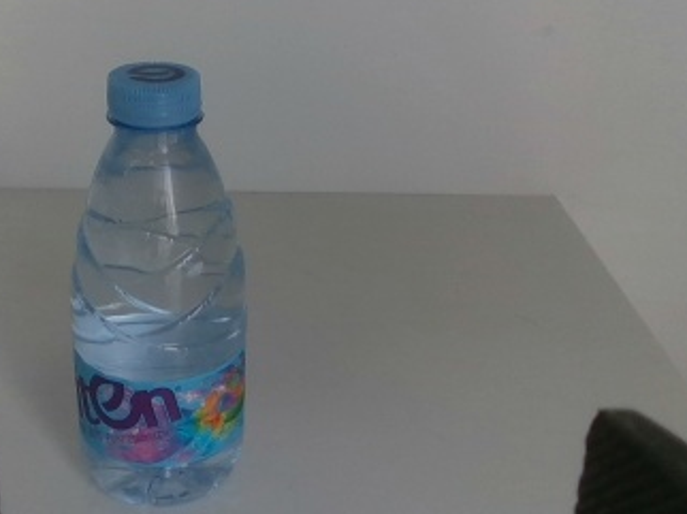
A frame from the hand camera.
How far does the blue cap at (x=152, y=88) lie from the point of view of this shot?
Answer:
about 31.9 cm
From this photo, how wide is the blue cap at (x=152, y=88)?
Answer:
about 3.1 cm
